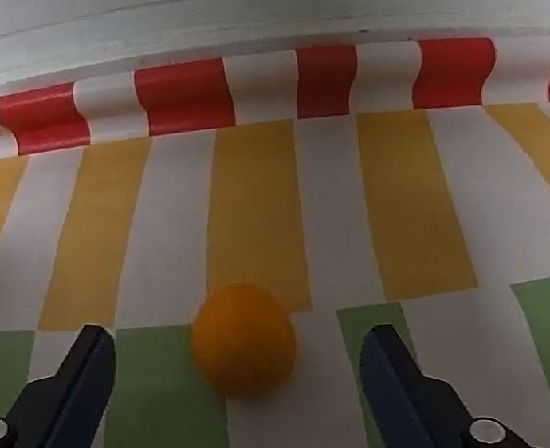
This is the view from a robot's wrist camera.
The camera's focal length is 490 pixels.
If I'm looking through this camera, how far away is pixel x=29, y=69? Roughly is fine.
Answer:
Its depth is about 22cm.
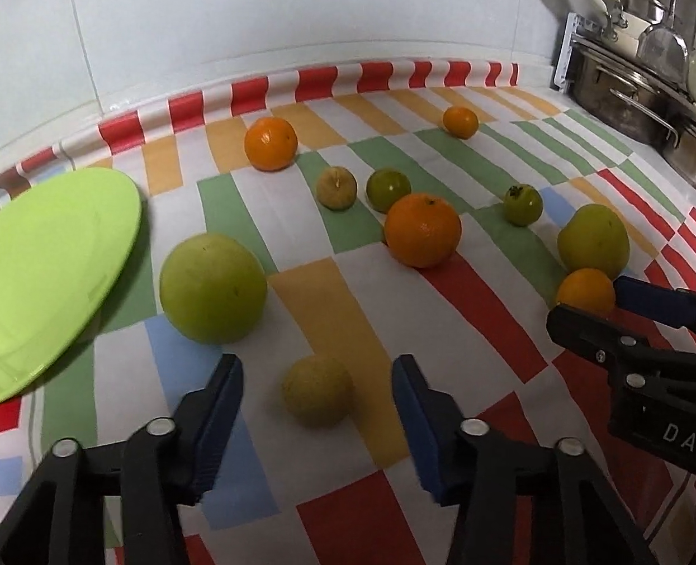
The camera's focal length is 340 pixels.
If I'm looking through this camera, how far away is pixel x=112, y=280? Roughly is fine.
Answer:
Its depth is about 15cm.
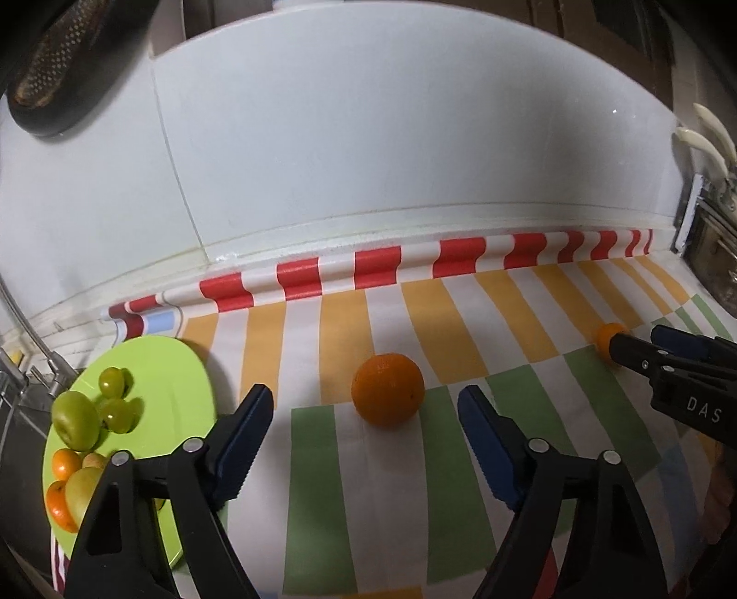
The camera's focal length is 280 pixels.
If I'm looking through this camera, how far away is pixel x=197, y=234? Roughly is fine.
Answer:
Its depth is about 22cm.
